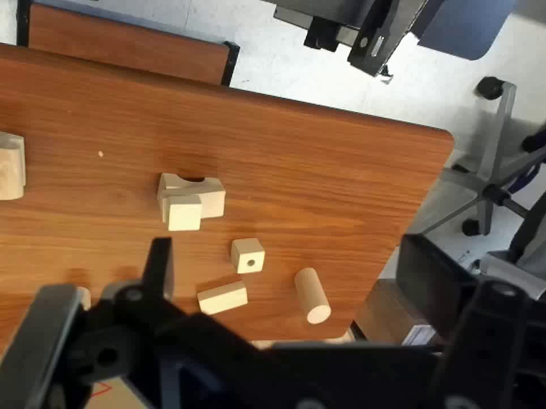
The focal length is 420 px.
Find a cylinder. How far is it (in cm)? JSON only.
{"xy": [311, 296], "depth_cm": 52.3}
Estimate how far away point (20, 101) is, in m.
0.349
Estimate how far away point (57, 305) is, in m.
0.106
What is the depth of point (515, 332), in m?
0.088
